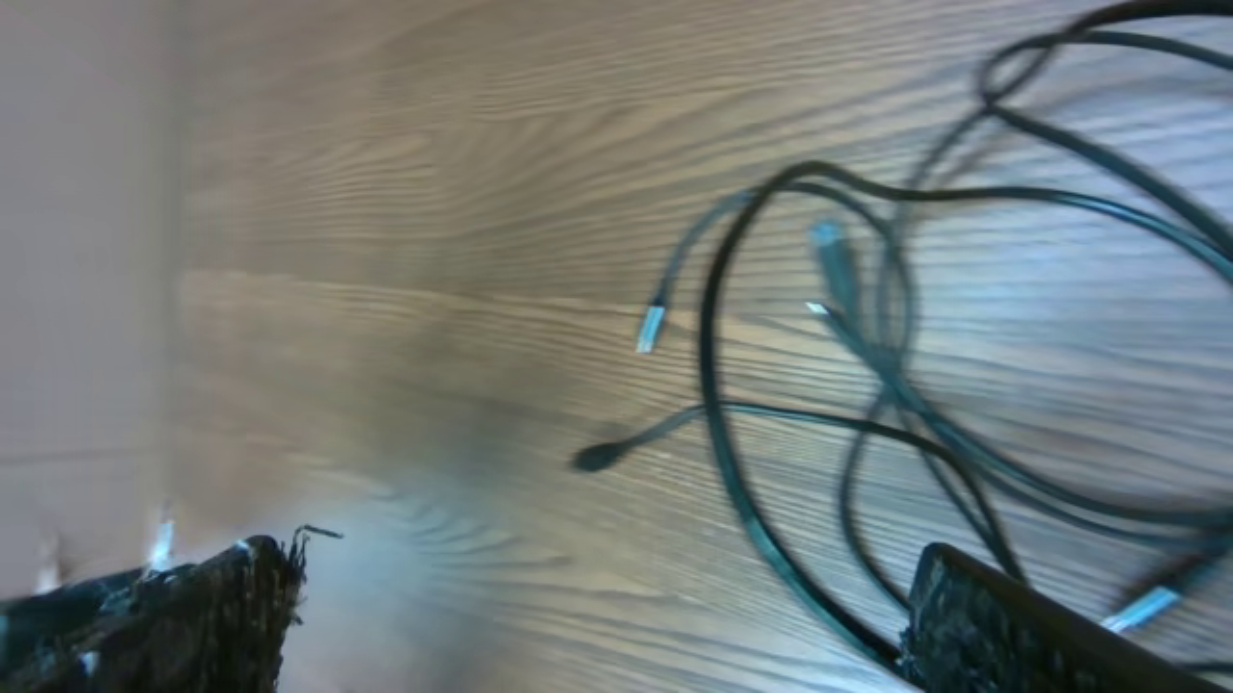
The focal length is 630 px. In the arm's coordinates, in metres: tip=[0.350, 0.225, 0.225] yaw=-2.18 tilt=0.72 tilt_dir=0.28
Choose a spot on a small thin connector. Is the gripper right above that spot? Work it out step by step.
Small thin connector: pixel (657, 308)
Where the gripper would land: (897, 419)
Gap right in the image: about -0.130 m
Gap up in the image: about 0.055 m
Image right, in the arm's axes = (cos(yaw), sin(yaw)) = (cos(-2.18), sin(-2.18)) = (-0.572, -0.820)
Image up, in the arm's axes = (-sin(yaw), cos(yaw)) = (0.820, -0.572)
Move = gap right * image right + gap up * image up = -0.130 * (-0.572, -0.820) + 0.055 * (0.820, -0.572) = (0.119, 0.075) m
Target = tip + move = (0.350, 0.225) + (0.119, 0.075) = (0.469, 0.300) m
Length of the move = sqrt(0.119^2 + 0.075^2) = 0.141 m
Lined up (within 0.02 m)? 0.141 >= 0.02, so no
